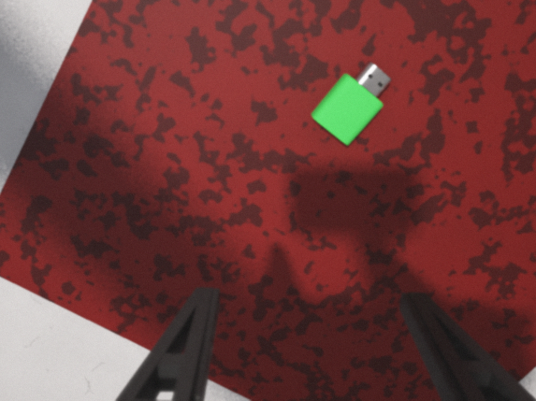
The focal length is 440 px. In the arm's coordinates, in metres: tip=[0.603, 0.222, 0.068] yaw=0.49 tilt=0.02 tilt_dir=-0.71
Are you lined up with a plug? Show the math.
Plug: at (352, 102)
Spot straight below the gripper: (287, 160)
Error right in the picture ~ 0.023 m
Error up in the picture ~ 0.025 m
Picture right, in the arm's axes = (cos(yaw), sin(yaw)) = (cos(0.49), sin(0.49)) = (0.882, 0.471)
Picture up, in the arm's axes = (-sin(yaw), cos(yaw)) = (-0.471, 0.882)
Move = error right * picture right + error up * picture up = 0.023 * (0.882, 0.471) + 0.025 * (-0.471, 0.882) = (0.009, 0.033) m
Goal = tip + move = (0.603, 0.222) + (0.009, 0.033) = (0.612, 0.255) m
Distance to move = sqrt(0.009**2 + 0.033**2) = 0.034 m
Lined up (within 0.02 m)? 0.034 >= 0.02, so no
